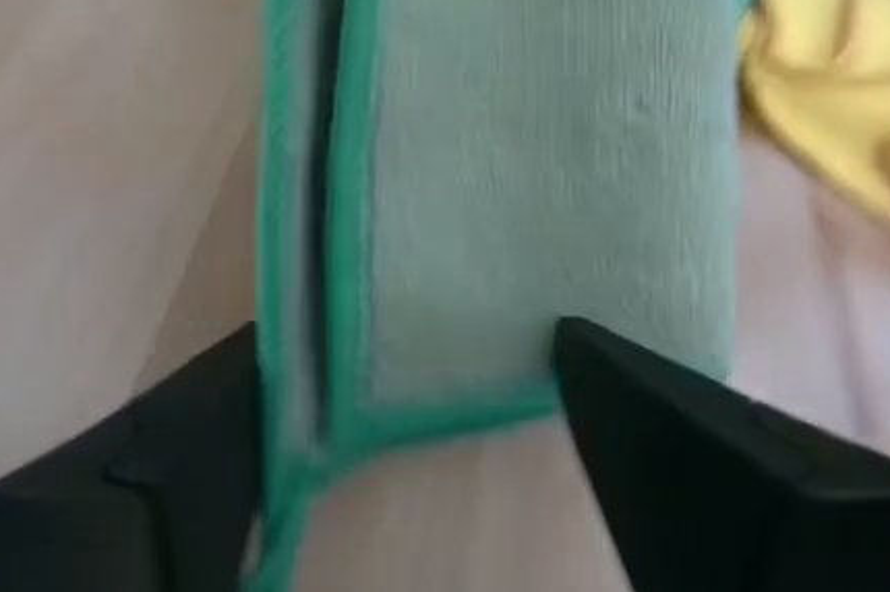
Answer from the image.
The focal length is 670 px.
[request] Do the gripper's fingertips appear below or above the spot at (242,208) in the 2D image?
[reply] In the 2D image, the gripper's fingertips are below the spot at (242,208).
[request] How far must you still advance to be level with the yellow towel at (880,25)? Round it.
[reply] I'd say 18 centimeters.
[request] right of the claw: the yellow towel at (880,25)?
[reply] Yes
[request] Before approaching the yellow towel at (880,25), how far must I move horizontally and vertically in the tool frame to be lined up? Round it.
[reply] You'd move 20 centimeters right and 4 centimeters up.
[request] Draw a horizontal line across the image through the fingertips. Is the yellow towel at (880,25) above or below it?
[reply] The yellow towel at (880,25) appears above the fingertips in the image.
